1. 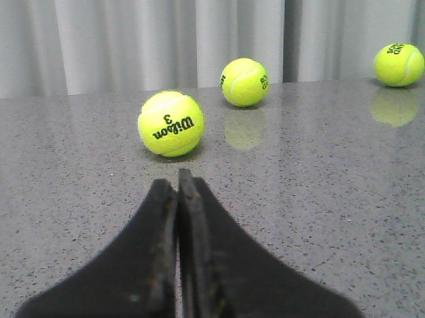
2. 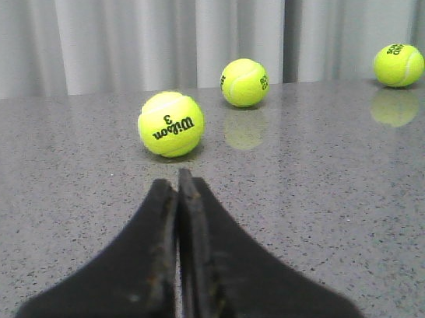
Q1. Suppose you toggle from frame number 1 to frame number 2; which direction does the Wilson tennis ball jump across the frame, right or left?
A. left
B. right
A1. A

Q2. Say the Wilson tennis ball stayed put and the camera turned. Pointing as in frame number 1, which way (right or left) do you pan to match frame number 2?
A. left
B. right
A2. B

